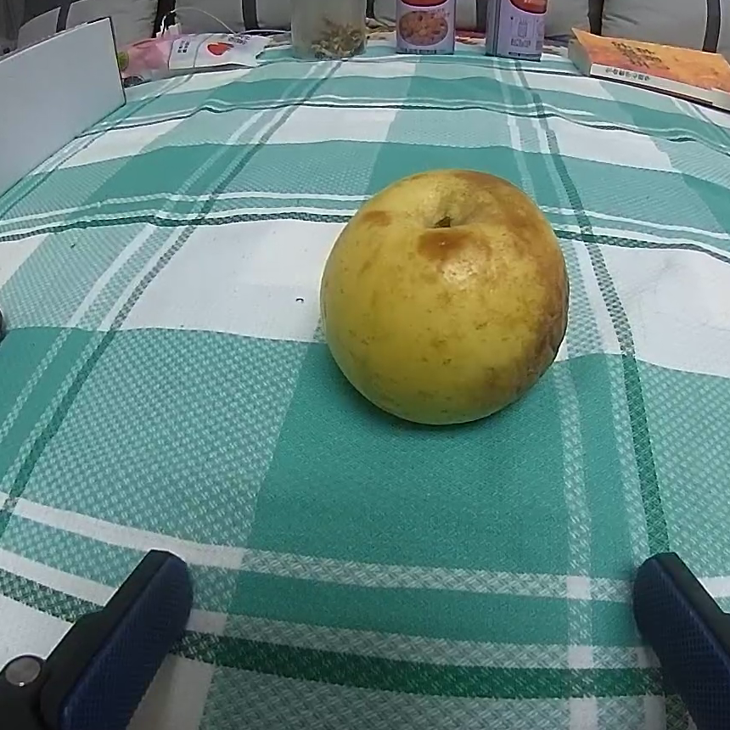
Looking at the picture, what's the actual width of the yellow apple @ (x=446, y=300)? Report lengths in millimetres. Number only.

62

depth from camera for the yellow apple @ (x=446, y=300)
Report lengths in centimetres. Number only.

10.5

